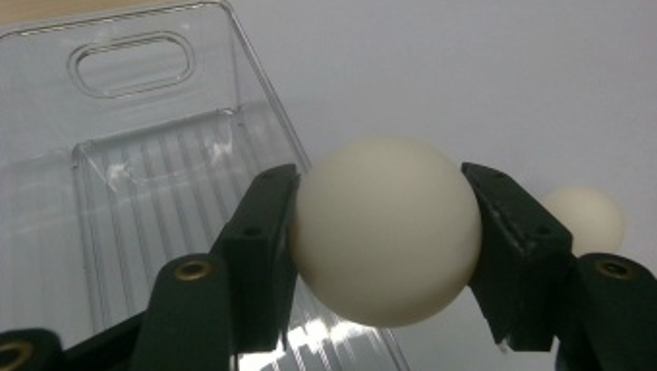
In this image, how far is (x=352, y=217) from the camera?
7.0 cm

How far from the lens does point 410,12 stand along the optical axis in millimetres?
322

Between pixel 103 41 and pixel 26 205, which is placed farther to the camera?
pixel 26 205

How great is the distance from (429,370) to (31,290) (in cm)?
18.1

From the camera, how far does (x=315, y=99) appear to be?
0.266 metres

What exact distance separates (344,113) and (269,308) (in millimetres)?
198

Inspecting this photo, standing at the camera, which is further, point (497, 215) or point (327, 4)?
point (327, 4)

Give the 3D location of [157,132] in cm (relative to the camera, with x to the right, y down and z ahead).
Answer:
(-9.8, -3.1, 24.2)

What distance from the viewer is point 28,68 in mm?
185

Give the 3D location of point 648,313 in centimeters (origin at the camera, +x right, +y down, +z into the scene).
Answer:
(3.9, 1.6, 5.0)

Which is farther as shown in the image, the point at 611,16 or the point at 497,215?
the point at 611,16

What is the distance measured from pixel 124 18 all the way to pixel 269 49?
0.113m

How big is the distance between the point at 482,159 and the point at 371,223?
0.659ft

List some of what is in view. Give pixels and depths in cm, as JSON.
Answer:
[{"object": "white ball", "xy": [385, 230], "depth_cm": 6.9}]

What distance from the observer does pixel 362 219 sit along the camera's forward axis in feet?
0.228

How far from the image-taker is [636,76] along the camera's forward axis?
0.303 metres

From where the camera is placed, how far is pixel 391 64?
0.948 ft

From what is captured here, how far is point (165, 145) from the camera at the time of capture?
0.238 meters
